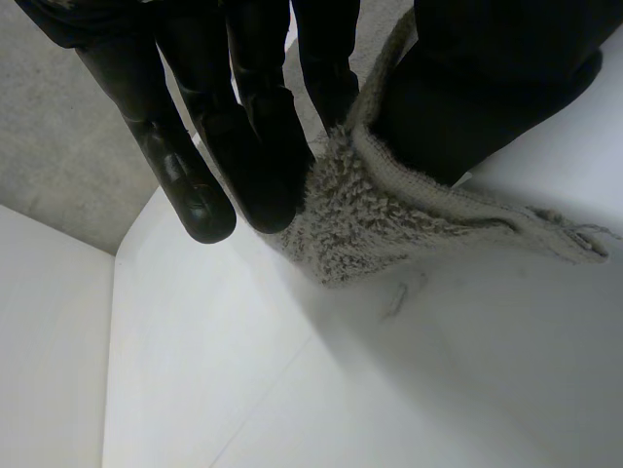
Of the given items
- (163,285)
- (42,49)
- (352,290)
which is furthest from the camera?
(42,49)

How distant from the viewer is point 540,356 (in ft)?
0.371

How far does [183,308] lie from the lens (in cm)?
31.7

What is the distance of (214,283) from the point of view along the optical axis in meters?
0.296

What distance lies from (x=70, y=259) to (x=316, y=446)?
0.535 m

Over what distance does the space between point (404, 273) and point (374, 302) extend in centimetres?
1.9

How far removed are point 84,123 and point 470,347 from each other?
2.089ft

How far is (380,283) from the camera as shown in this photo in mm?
173

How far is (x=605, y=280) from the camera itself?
110 millimetres

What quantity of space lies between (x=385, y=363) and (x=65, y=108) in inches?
24.30

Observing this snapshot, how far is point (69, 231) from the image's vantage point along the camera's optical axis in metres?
0.626

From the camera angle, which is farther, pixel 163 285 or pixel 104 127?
pixel 104 127

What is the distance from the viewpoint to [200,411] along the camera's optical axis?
22.8 centimetres

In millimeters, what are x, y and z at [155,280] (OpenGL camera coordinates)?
(-169, -46, -411)

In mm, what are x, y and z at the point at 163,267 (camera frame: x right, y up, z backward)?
(-161, -33, -410)

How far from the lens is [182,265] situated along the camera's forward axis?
36.6cm

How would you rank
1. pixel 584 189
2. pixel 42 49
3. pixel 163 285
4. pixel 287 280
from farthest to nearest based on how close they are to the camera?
pixel 42 49, pixel 163 285, pixel 287 280, pixel 584 189

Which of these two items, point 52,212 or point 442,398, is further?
point 52,212

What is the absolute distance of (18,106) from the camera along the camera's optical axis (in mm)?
537

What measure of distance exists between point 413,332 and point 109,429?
1.011 ft

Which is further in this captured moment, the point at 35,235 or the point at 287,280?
the point at 35,235

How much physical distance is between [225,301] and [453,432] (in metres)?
0.183

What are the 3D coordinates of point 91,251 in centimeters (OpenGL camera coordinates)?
(-35.7, -2.2, -61.4)
